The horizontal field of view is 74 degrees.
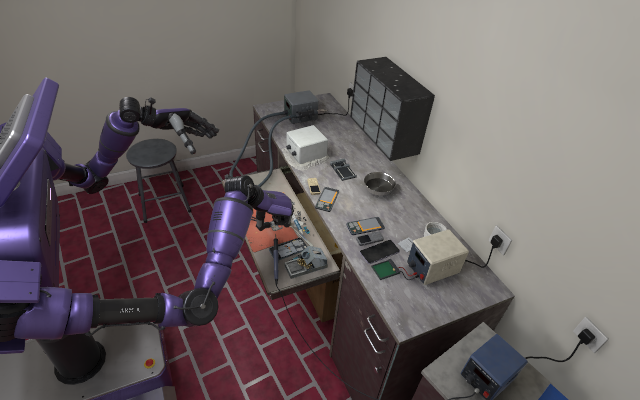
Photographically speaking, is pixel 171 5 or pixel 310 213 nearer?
pixel 310 213

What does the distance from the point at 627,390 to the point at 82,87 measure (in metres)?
3.07

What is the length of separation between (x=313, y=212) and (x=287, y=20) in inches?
58.91

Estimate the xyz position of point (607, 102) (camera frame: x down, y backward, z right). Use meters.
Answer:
(-0.255, -1.104, 0.753)

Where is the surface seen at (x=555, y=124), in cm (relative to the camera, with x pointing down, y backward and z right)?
(-22.6, -125.9, 70.4)

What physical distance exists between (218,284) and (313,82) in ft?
6.22

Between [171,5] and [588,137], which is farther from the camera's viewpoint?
[171,5]

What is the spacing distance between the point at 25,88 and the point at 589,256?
2991 millimetres

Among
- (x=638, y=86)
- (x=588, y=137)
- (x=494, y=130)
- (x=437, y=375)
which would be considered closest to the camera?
(x=638, y=86)

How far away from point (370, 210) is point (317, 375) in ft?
3.04

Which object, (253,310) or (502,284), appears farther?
(253,310)

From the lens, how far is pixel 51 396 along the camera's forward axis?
68.73 inches

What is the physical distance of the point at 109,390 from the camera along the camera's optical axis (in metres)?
1.78

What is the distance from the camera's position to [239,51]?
2922mm

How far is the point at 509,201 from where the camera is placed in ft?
4.92

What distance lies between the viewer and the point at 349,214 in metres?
1.86

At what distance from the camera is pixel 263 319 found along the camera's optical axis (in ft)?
7.83

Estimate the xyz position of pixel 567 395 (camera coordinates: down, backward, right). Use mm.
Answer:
(678, -1461, 858)

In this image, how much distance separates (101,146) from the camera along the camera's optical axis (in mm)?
1894

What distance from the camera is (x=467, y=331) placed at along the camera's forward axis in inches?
63.56

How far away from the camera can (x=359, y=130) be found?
2377 mm

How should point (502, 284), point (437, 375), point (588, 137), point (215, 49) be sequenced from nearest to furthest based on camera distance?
point (588, 137) → point (437, 375) → point (502, 284) → point (215, 49)

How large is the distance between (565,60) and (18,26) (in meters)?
2.67
